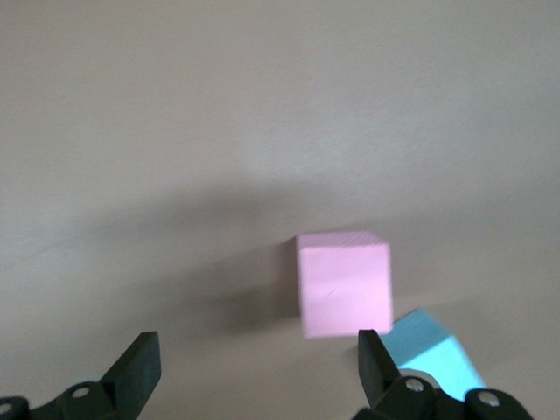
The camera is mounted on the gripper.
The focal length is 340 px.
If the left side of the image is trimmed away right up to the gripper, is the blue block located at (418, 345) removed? No.
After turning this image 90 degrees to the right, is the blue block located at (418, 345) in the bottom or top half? Bottom.
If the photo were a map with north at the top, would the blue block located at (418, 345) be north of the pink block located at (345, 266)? No.
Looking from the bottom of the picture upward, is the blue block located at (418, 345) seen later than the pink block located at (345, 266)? No.
